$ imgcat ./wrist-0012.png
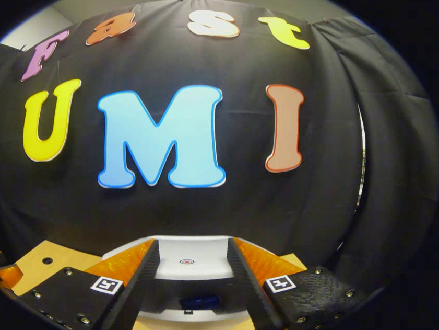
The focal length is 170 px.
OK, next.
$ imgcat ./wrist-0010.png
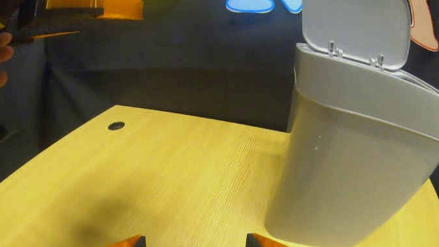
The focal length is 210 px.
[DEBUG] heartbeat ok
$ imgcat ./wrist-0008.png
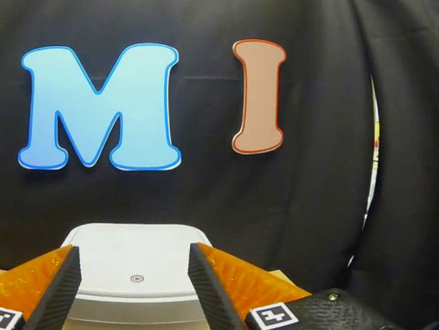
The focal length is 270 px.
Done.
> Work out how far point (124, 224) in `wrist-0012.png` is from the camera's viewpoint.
Around 0.41 m.
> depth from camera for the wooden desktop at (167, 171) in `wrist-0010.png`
Close to 0.41 m.
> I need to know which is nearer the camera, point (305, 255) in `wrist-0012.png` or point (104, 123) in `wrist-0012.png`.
The closer one is point (104, 123) in `wrist-0012.png`.
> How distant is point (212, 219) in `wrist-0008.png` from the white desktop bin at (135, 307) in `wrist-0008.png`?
Close to 0.40 m.
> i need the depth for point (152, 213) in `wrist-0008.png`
0.57 m from the camera.
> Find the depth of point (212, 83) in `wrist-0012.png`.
Its depth is about 0.40 m.
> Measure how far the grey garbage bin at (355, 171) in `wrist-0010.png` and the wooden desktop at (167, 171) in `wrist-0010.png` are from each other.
roughly 0.35 m
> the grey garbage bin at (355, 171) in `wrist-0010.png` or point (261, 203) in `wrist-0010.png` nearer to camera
That's the grey garbage bin at (355, 171) in `wrist-0010.png`.
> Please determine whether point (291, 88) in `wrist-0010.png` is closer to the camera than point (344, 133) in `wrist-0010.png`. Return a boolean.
false
